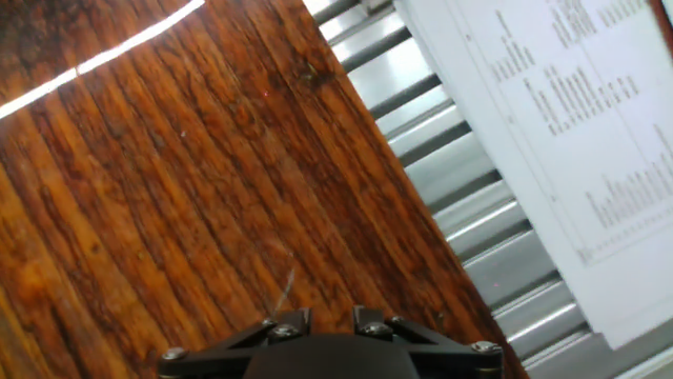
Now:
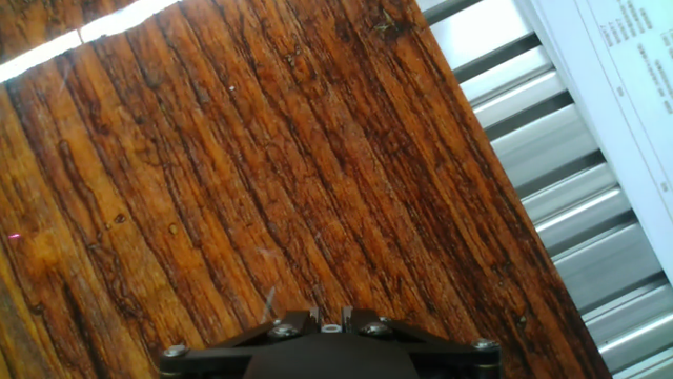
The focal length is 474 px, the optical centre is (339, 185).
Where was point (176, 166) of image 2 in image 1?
[139, 202]
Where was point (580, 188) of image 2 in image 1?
[481, 203]
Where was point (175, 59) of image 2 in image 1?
[133, 112]
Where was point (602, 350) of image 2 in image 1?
[511, 338]
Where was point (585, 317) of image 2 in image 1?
[495, 311]
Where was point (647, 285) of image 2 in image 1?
[546, 282]
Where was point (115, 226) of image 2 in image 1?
[91, 255]
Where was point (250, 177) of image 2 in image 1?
[203, 208]
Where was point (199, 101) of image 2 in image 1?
[156, 146]
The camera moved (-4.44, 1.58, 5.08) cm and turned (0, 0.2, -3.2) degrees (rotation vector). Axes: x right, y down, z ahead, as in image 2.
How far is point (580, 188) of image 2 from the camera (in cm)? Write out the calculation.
In image 1: (481, 203)
Lens distortion: small
Without the rotation = (481, 203) rotated by (0, -0.2, 3.2) degrees = (478, 211)
Shift in x = 478 − 580 = -102 px
Pixels from centre = 478 − 339 = 139 px
Depth = (focal length × move right − pixels from centre × move ahead) / shift = (474 × (-4.44) − 139 × 5.08) / (-102) = (-2104.56 − 706.12) / (-102) = -2810.68 / (-102) = 27.6 cm
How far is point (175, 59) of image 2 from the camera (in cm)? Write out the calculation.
In image 1: (133, 112)
Lens distortion: small
Without the rotation = (133, 112) rotated by (0, -0.2, 3.2) degrees = (135, 100)
Shift in y = 100 − 59 = 41 px
Pixels from centre = 100 − 185 = -85 px
Depth = (focal length × move down − pixels from centre × move ahead) / shift = (474 × 1.58 − (-85) × 5.08) / 41 = (748.92 − (-431.8)) / 41 = 1180.72 / 41 = 28.8 cm
